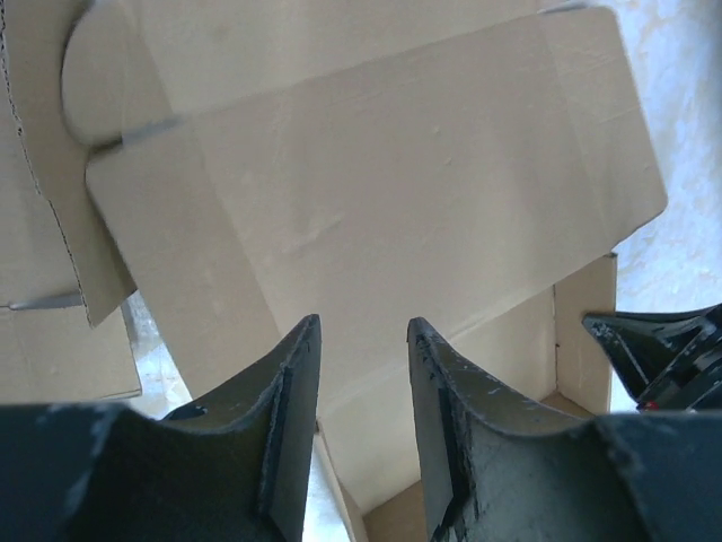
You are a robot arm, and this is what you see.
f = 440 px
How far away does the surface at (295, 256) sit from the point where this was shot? 23.5 centimeters.
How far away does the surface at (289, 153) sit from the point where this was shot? 23.2 centimeters.
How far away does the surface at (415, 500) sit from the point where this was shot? 39.9 centimeters.
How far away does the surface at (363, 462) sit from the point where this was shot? 37.3 centimeters.
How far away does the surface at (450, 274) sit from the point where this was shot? 27.5 centimeters.
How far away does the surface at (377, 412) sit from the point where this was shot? 36.1 centimeters.
